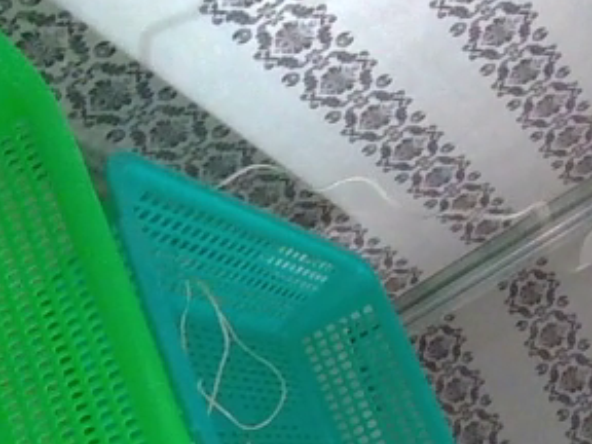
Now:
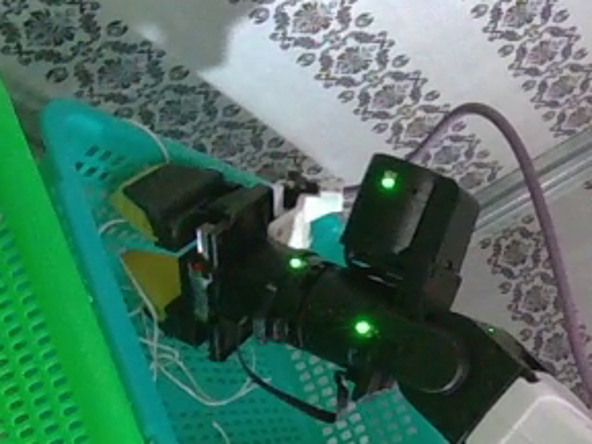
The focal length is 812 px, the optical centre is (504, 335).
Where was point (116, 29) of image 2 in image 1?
[166, 94]
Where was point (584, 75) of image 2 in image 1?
[588, 125]
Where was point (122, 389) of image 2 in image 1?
[171, 392]
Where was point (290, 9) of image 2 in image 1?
[318, 72]
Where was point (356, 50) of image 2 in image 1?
[377, 107]
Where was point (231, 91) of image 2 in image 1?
[266, 147]
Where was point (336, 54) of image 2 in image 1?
[359, 112]
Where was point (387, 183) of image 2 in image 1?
moved
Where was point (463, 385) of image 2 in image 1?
moved
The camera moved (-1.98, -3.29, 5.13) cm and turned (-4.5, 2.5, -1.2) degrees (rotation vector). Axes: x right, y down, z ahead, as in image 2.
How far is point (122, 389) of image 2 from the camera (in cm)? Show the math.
Same point in image 1: (171, 392)
Lens distortion: small
Corrected for the turn = (171, 392) rotated by (4.5, -2.5, 1.2) degrees = (129, 321)
Parallax in y = 321 - 389 = -68 px
Pixels from centre = 321 - 335 = -14 px
Depth = (focal length · move down - pixels from centre · move ahead) / parallax = (812 · (-3.29) - (-14) · 5.13) / (-68) = (-2671.48 - (-71.82)) / (-68) = -2599.66 / (-68) = 38.2 cm
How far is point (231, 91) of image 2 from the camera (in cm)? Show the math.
Same point in image 1: (266, 147)
Lens distortion: small
Corrected for the turn = (266, 147) rotated by (4.5, -2.5, 1.2) degrees = (226, 70)
Parallax in y = 70 - 91 = -21 px
Pixels from centre = 70 - 335 = -265 px
Depth = (focal length · move down - pixels from centre · move ahead) / parallax = (812 · (-3.29) - (-265) · 5.13) / (-21) = (-2671.48 - (-1359.45)) / (-21) = -1312.03 / (-21) = 62.5 cm
